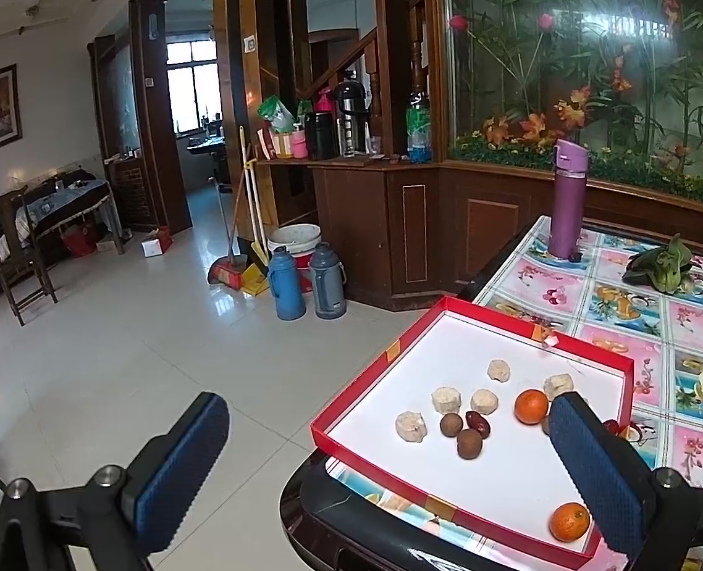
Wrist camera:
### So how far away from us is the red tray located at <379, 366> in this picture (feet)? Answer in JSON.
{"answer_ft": 1.2}

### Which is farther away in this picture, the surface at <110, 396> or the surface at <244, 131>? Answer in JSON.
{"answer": "surface at <244, 131>"}

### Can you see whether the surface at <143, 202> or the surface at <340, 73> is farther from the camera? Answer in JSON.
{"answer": "surface at <143, 202>"}

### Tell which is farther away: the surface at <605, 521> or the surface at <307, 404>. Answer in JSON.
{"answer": "surface at <307, 404>"}

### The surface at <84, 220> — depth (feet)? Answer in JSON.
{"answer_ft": 10.3}

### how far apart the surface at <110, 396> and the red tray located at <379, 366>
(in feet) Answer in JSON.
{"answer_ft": 5.2}

